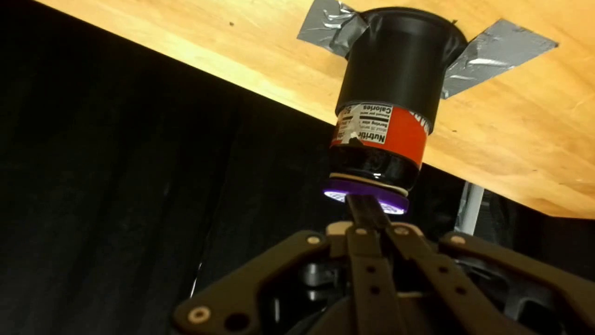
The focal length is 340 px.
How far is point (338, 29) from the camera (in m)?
0.28
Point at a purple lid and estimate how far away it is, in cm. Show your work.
Location: (340, 187)
Opposite edges: (326, 185), (408, 206)
Size in the image = √((408 - 326)² + (206 - 185)²) = 85 px
Physical size ≈ 6.3 cm
Distance = focal length · physical size / size in the image = 340 · 6.3 / 85 = 25.2 cm
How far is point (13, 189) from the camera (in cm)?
55.1
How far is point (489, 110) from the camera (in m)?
0.36
